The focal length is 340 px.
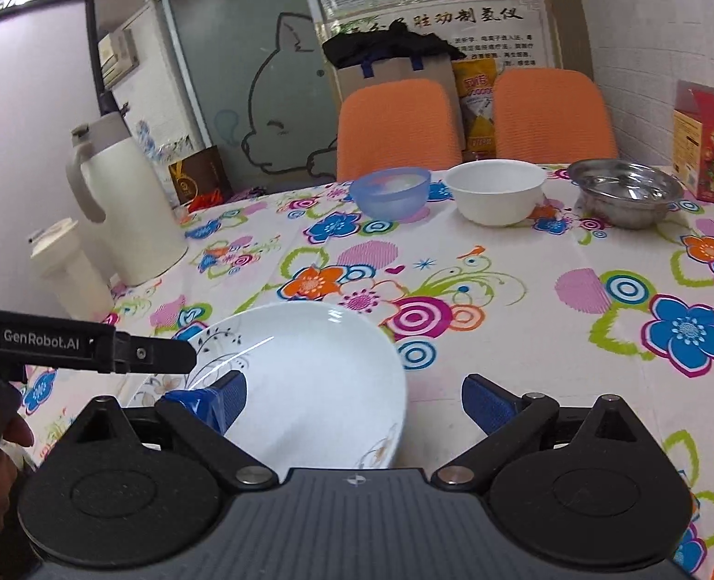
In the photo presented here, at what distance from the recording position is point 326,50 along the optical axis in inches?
42.81

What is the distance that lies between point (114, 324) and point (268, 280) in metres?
0.232

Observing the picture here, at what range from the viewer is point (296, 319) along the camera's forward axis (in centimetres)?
20.6

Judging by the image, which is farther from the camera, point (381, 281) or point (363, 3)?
point (363, 3)

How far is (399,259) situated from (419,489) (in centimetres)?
28.8

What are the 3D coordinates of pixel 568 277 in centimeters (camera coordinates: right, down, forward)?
(17.5, -1.0, 24.7)

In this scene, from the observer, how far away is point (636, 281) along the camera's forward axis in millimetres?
218

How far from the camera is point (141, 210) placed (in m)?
0.415

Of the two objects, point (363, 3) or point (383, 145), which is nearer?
point (383, 145)

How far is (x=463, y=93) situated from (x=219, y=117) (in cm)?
121.6

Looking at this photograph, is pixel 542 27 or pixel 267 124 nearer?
pixel 542 27

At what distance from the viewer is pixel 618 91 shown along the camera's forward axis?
77.8 centimetres

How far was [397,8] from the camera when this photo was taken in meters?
1.023

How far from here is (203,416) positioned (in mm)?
92

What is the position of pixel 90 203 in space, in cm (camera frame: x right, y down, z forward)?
(-34.4, -11.2, 33.8)

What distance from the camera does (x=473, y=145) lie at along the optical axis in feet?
3.758

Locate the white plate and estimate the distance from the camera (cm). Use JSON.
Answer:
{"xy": [311, 373], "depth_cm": 19.1}

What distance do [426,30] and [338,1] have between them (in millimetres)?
390
